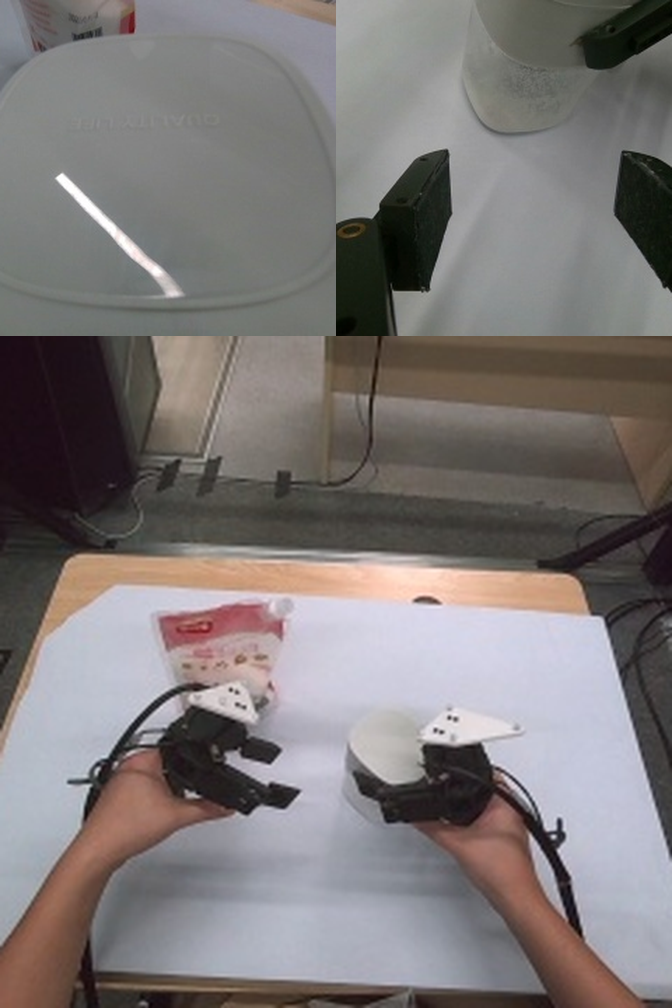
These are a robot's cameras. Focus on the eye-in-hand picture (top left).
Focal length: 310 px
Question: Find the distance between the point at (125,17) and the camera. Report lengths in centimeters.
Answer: Approx. 21.7 cm.

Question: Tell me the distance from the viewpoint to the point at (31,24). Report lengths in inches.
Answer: Approx. 8.8 in.

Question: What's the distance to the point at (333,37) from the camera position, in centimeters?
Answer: Approx. 30.2 cm.

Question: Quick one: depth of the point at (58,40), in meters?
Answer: Approx. 0.213 m.

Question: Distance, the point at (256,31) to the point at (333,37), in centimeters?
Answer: Approx. 6.6 cm.

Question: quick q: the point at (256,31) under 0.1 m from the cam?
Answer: No.

